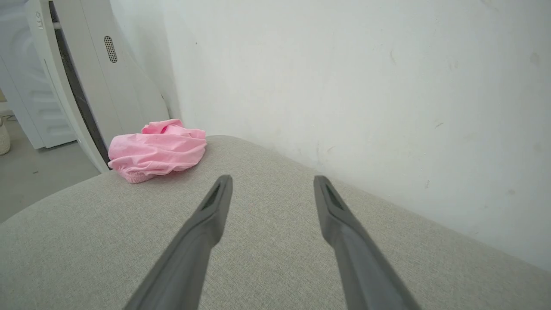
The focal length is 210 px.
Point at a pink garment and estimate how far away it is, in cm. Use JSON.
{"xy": [156, 152], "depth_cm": 36.7}
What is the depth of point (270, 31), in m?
0.54
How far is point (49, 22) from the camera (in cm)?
57.9
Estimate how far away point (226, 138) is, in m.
0.59
